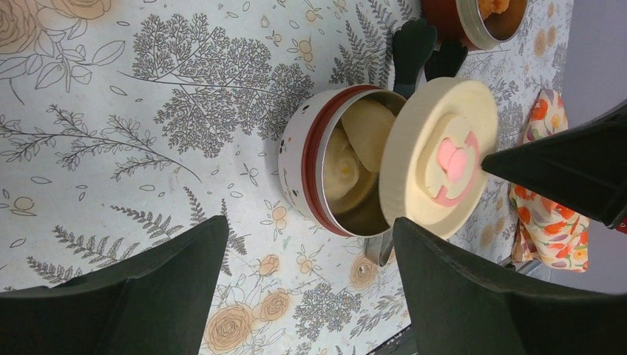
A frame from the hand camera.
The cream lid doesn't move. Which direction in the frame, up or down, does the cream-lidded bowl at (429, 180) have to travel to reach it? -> Up.
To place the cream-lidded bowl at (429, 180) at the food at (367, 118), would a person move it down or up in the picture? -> Up.
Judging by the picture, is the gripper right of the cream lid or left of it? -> Left.
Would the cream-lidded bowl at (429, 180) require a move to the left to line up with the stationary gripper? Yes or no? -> Yes.
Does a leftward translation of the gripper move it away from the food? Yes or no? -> Yes.
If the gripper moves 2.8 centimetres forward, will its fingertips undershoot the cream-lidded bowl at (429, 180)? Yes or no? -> Yes.
